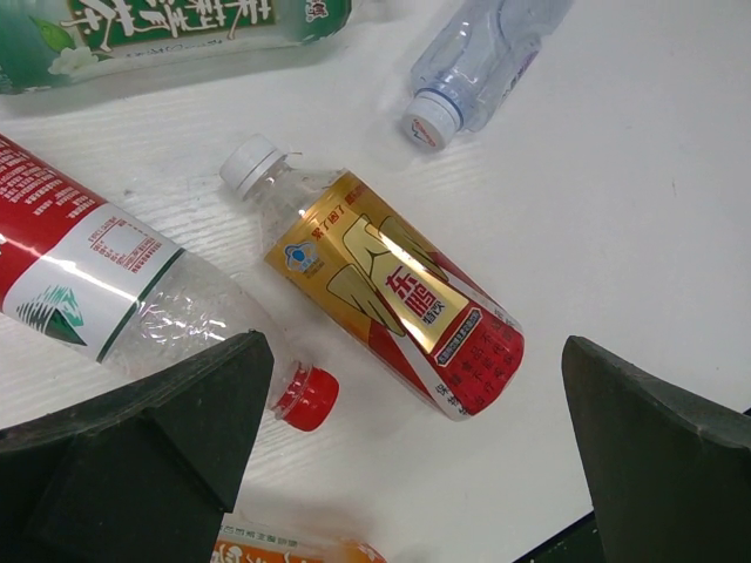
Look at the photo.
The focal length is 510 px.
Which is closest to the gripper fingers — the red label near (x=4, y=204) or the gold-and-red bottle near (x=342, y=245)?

The gold-and-red bottle.

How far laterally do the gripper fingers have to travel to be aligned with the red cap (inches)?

2.1 in left.

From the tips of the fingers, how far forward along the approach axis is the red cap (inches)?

1.6 in.

